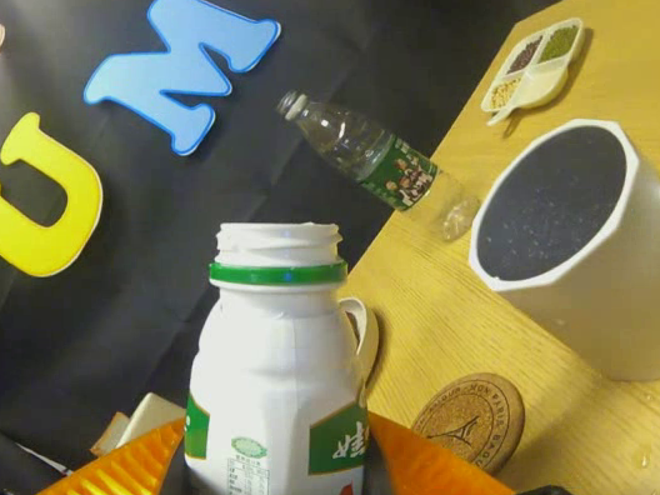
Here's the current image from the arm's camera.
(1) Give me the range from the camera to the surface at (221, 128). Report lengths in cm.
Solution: 70.1 cm
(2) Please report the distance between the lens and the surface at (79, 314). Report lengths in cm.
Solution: 68.3 cm
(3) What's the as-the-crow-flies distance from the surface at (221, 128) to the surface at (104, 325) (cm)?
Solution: 48.8 cm
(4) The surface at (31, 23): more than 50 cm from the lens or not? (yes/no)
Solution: yes
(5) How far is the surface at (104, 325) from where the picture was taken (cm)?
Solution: 69.3 cm
